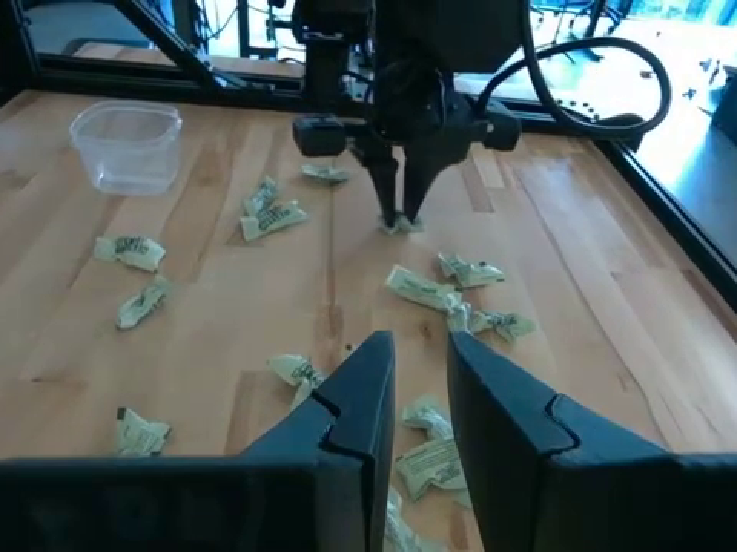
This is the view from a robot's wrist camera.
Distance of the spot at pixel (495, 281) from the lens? 41.6 cm
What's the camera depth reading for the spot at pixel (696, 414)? 32.8 cm
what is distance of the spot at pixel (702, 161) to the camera 276.4 cm
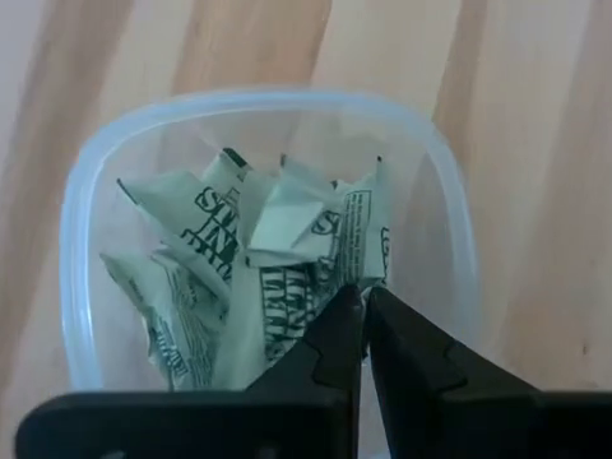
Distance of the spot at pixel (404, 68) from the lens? 13.8 cm
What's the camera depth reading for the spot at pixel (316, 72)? 13.6 cm
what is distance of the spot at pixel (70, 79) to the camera 13.3 cm
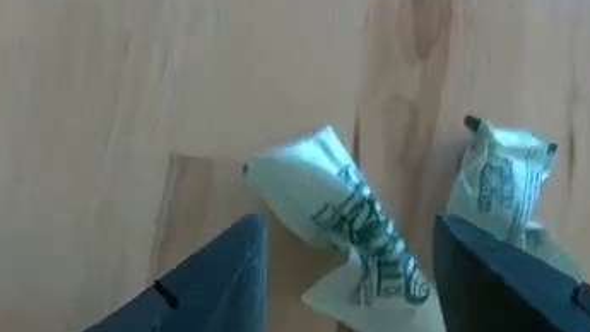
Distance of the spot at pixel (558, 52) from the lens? 14.6 cm
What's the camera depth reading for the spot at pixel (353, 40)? 14.2 cm
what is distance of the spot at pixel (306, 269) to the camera 12.8 cm
